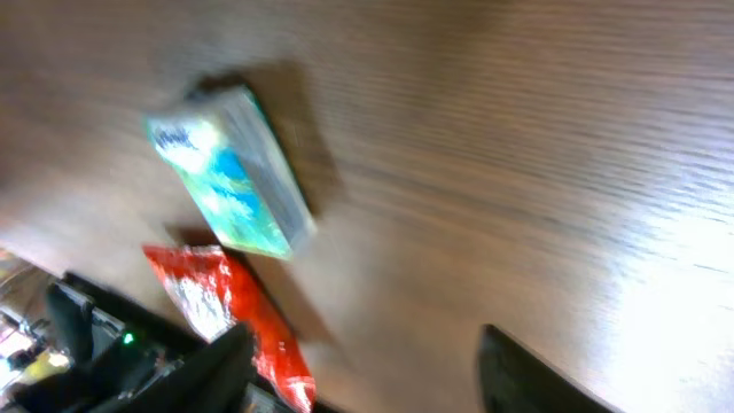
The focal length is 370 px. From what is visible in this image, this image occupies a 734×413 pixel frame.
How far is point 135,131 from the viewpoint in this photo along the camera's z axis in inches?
8.56

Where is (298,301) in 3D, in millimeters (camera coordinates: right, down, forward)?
(-45, 67, 261)

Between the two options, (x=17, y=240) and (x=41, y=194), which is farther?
(x=17, y=240)

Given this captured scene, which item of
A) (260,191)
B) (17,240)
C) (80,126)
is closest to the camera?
(260,191)

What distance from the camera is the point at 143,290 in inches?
17.25

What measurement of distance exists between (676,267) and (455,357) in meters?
0.12

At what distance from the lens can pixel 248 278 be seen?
0.26 meters

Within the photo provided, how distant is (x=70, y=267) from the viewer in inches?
21.68

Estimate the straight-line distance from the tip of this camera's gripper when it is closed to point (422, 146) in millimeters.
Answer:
70

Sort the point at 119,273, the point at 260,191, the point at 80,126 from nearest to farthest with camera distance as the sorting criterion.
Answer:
the point at 260,191
the point at 80,126
the point at 119,273

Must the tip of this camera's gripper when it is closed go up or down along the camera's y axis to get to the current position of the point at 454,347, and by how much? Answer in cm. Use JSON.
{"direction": "down", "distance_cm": 4.4}

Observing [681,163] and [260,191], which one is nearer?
[681,163]

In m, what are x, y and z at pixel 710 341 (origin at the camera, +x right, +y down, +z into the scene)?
(0.121, 0.047, 0.129)

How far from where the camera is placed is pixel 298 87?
0.14 meters

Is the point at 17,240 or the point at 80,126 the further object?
the point at 17,240

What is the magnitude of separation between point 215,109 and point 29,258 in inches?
29.92

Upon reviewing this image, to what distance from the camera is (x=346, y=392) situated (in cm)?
33.5

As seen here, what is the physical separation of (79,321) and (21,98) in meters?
0.42

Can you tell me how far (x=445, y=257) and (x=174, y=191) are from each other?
7.11 inches

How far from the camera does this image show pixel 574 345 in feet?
0.53

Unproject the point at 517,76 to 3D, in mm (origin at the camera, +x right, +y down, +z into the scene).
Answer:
(43, -36, 103)

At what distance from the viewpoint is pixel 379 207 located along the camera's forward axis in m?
0.16

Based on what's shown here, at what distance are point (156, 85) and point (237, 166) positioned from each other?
0.07 metres

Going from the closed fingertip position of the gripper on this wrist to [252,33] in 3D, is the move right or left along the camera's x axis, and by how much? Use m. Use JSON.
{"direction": "left", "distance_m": 0.040}

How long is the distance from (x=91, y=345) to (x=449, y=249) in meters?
0.62

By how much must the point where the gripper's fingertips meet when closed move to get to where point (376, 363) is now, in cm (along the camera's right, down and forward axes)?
(1.0, 7.8, 17.1)

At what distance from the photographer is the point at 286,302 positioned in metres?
0.27
